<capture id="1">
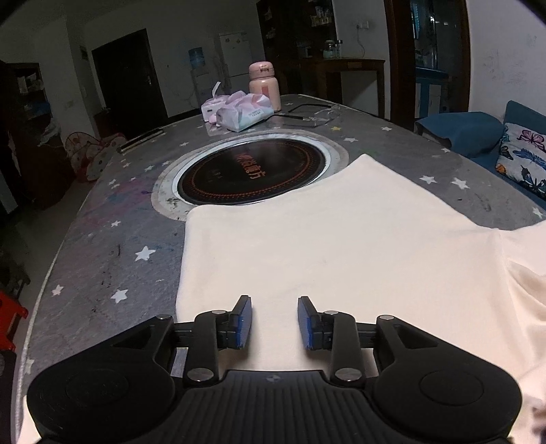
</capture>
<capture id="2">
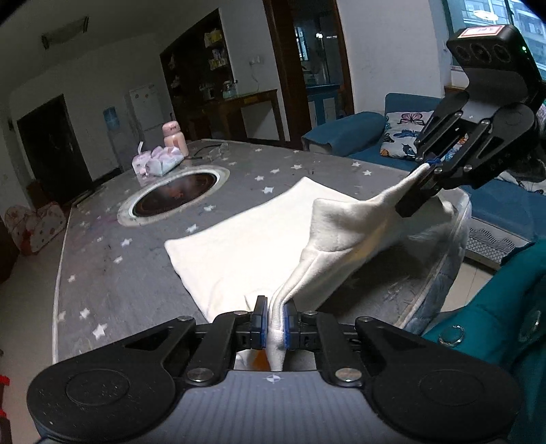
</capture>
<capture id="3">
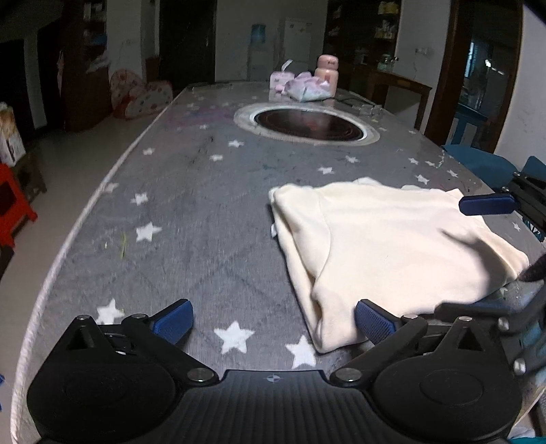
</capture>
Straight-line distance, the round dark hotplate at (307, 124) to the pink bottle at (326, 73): 36.9 centimetres.
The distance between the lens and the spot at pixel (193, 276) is 18.1 centimetres.
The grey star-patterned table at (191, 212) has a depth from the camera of 23.9 centimetres.
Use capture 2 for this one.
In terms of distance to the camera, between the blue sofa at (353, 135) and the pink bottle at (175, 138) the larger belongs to the blue sofa.
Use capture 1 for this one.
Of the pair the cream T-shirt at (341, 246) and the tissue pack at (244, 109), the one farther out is the tissue pack.
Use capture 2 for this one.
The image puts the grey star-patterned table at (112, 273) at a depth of 41.5 centimetres.
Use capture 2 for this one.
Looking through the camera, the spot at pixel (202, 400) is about 4.9 centimetres away.
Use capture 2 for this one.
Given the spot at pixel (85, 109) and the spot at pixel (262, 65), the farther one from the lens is the spot at pixel (85, 109).
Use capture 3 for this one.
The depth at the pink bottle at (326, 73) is 68.0 centimetres.
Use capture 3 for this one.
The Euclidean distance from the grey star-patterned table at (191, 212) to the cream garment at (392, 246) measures 18.7 centimetres.
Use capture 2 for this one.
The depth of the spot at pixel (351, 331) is 9.4 centimetres.
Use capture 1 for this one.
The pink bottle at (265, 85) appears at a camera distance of 57.6 centimetres.
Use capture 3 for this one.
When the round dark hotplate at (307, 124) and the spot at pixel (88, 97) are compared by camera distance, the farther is the spot at pixel (88, 97).
